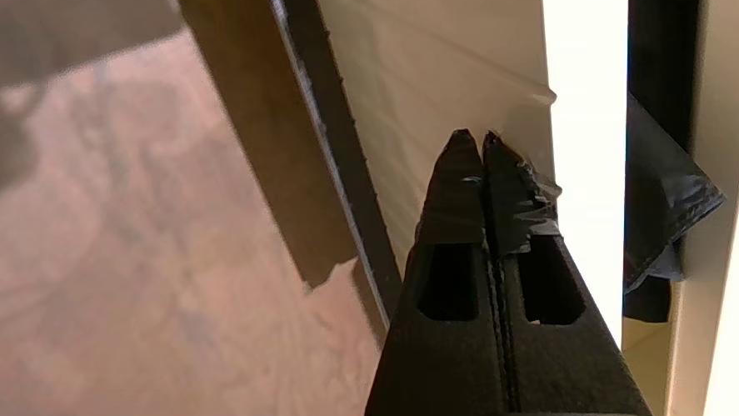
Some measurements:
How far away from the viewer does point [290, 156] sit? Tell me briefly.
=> The distance between the lens and point [290, 156] is 55.9 cm.
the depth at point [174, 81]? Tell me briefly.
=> Point [174, 81] appears at a camera distance of 48.3 cm.
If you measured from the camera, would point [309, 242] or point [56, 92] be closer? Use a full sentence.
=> Between point [309, 242] and point [56, 92], the lens is nearest to point [56, 92].
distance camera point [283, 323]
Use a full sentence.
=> The distance from the camera to point [283, 323] comes out to 65.1 cm.
